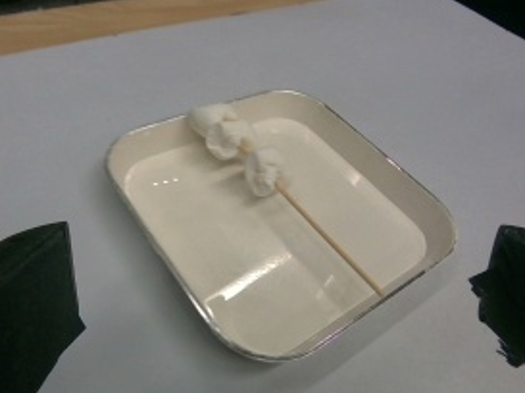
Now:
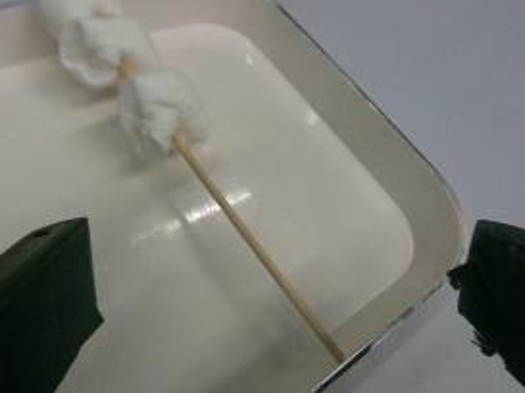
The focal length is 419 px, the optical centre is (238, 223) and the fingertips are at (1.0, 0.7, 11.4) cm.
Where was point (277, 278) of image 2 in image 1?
[342, 254]
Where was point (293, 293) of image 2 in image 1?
[353, 262]
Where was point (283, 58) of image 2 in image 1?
[330, 136]
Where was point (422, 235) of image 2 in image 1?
[430, 237]
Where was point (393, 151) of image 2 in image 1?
[406, 187]
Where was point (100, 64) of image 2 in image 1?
[231, 146]
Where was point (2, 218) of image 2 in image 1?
[182, 231]
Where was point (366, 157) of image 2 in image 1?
[389, 192]
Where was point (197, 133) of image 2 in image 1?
[286, 180]
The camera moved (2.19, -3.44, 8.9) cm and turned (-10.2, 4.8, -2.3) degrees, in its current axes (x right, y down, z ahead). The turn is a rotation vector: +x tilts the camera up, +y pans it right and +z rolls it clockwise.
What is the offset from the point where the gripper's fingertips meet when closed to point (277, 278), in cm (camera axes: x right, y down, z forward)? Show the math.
Same point in image 1: (342, 254)
Lens distortion: small
Without the rotation = (342, 254) rotated by (10.2, -4.8, 2.3) degrees = (306, 183)
Parallax in y = 183 - 278 = -95 px
Pixels from centre = 183 - 223 = -40 px
Depth = (focal length * move down - pixels from centre * move ahead) / parallax = (419 * (-3.44) - (-40) * 8.9) / (-95) = (-1441.36 - (-356)) / (-95) = -1085.36 / (-95) = 11.4 cm
Right of the camera = (x - centre x) * depth / focal length = (277 - 238) * 11.4 / 419 = 1.1 cm
Down from the camera = (y - centre y) * depth / focal length = (278 - 223) * 11.4 / 419 = 1.5 cm
Offset = (right, down, depth) - fingertips = (1.1, 1.5, 11.4) - (1.0, 0.7, 11.4) = (0.1, 0.8, 0.0) cm
Between the fingers? yes
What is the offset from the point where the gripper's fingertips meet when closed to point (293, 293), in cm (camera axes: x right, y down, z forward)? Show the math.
Same point in image 1: (353, 262)
Lens distortion: small
Without the rotation = (353, 262) rotated by (10.2, -4.8, 2.3) degrees = (316, 191)
Parallax in y = 191 - 293 = -102 px
Pixels from centre = 191 - 223 = -32 px
Depth = (focal length * move down - pixels from centre * move ahead) / parallax = (419 * (-3.44) - (-32) * 8.9) / (-102) = (-1441.36 - (-284.8)) / (-102) = -1156.56 / (-102) = 11.3 cm
Right of the camera = (x - centre x) * depth / focal length = (293 - 238) * 11.3 / 419 = 1.5 cm
Down from the camera = (y - centre y) * depth / focal length = (293 - 223) * 11.3 / 419 = 1.9 cm
Offset = (right, down, depth) - fingertips = (1.5, 1.9, 11.3) - (1.0, 0.7, 11.4) = (0.5, 1.2, -0.1) cm
Between the fingers? maybe
